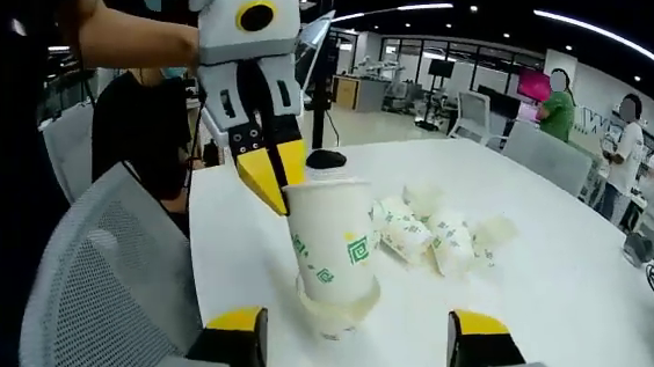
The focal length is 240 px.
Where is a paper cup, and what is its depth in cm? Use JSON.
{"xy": [329, 224], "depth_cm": 15.4}
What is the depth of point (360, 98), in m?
4.763
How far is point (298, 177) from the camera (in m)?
0.166
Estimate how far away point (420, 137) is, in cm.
395.1
